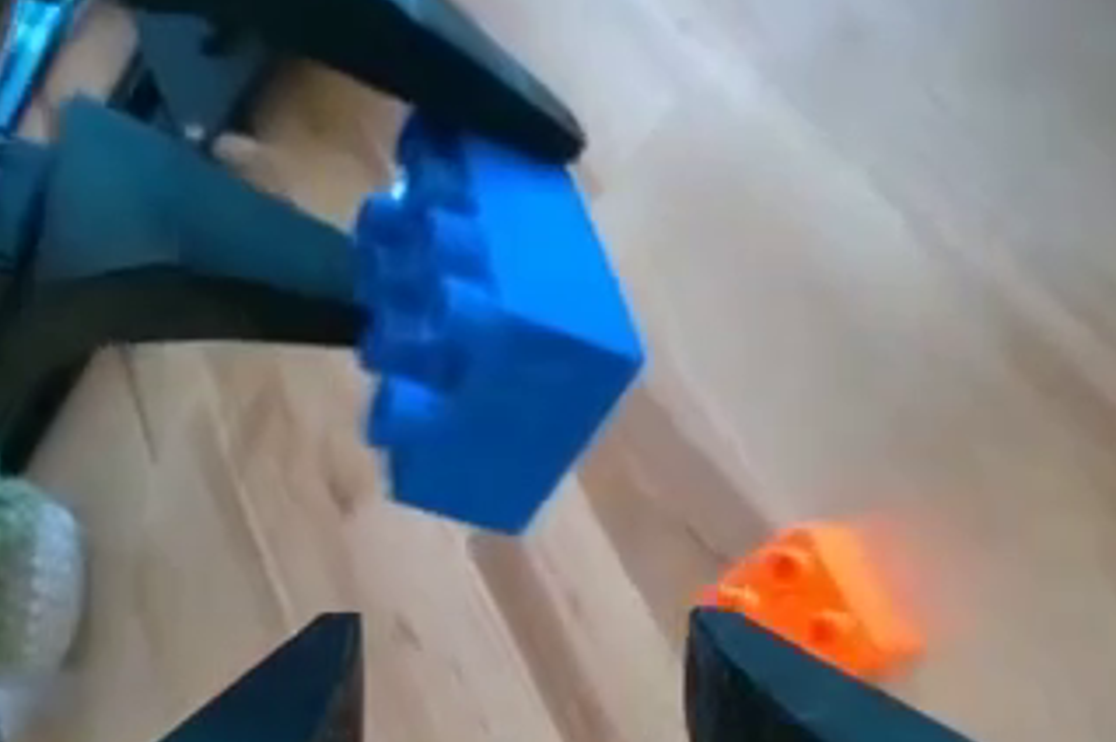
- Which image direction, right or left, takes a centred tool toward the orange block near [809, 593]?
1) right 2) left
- 1
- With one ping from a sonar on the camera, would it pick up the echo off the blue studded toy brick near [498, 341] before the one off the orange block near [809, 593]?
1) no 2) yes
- 2
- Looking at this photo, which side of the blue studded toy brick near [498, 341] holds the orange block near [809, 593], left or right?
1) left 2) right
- 2
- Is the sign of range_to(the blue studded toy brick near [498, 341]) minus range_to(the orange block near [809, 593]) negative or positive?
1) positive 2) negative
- 2
